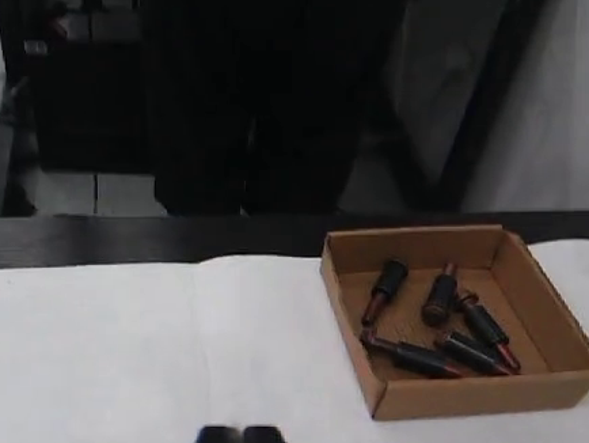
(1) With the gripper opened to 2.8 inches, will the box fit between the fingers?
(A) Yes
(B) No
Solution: B
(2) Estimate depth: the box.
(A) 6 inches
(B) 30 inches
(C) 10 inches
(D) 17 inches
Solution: D
